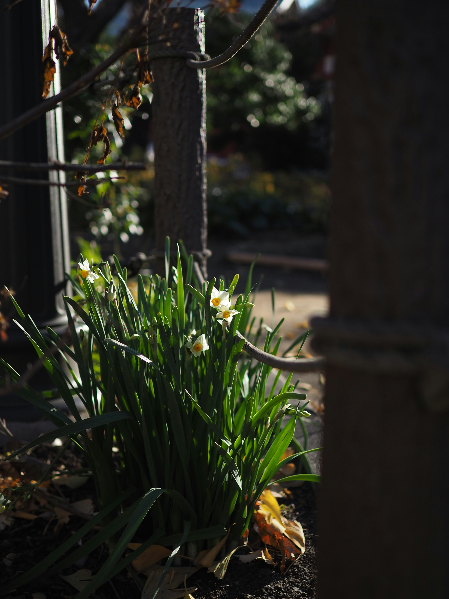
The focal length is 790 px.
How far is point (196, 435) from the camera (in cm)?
95.9
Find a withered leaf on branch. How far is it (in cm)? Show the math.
Pixel: (48, 69)
Edges: (45, 97), (50, 36)
Size in the image = sqrt((50 - 45)^2 + (97 - 36)^2) = 61 px
Physical size ≈ 6.1 cm
Depth = focal length * physical size / size in the image = 790 * 6.1 / 61 = 79.0 cm
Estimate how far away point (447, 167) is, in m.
0.62
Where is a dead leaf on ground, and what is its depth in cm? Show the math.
Pixel: (278, 528)
Edges: (259, 499), (296, 556)
Size in the image = sqrt((296 - 259)^2 + (556 - 499)^2) = 68 px
Physical size ≈ 9.0 cm
Depth = focal length * physical size / size in the image = 790 * 9.0 / 68 = 104.6 cm
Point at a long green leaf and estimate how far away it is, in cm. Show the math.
Pixel: (74, 429)
Edges: (5, 459), (124, 412)
Size in the image = sqrt((124 - 5)^2 + (459 - 412)^2) = 128 px
Physical size ≈ 14.6 cm
Depth = focal length * physical size / size in the image = 790 * 14.6 / 128 = 90.1 cm
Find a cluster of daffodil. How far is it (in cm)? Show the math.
Pixel: (166, 405)
Edges: (115, 259), (204, 547)
Size in the image = sqrt((204 - 115)^2 + (547 - 259)^2) = 301 px
Physical size ≈ 36.9 cm
Depth = focal length * physical size / size in the image = 790 * 36.9 / 301 = 96.8 cm
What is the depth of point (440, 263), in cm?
62.1
